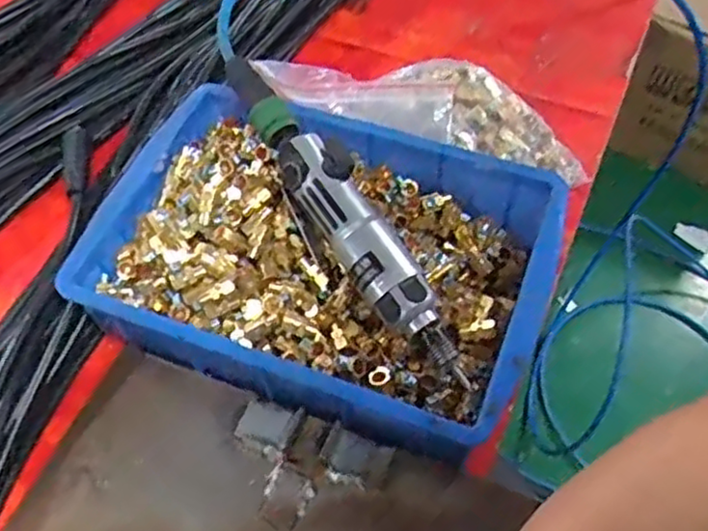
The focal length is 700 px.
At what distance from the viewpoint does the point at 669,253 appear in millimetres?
1581

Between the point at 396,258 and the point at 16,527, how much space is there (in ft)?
0.958

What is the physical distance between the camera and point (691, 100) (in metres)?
1.621

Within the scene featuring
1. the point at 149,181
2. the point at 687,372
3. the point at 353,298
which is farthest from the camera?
the point at 687,372

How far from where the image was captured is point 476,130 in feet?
1.747

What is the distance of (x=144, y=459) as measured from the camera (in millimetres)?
453

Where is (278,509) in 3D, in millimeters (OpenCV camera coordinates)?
(-47, 151, 436)

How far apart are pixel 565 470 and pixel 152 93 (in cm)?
96.3

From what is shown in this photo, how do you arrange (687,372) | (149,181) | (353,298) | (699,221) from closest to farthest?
(353,298), (149,181), (687,372), (699,221)

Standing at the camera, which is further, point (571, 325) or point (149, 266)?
point (571, 325)

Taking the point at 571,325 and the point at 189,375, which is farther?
the point at 571,325

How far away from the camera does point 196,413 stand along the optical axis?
1.539ft

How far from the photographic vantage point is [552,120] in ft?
2.179

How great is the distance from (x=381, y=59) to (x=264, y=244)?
307 millimetres

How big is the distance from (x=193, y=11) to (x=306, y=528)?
47.1 cm

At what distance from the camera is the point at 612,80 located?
0.713 meters

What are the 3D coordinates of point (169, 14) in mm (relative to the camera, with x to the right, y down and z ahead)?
(-179, -242, 679)

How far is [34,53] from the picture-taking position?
2.155 feet

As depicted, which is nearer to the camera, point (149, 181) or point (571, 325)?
point (149, 181)

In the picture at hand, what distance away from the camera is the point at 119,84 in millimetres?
630

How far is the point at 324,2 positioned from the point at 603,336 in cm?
107.0

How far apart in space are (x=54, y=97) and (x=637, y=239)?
123.1cm

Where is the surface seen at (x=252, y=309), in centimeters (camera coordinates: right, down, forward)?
(-6.7, 2.9, 46.1)
